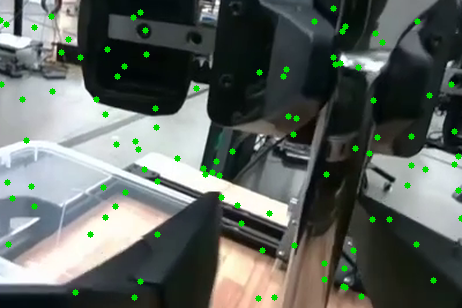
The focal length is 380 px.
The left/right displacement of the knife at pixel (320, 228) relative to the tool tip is 0.7 cm to the right.
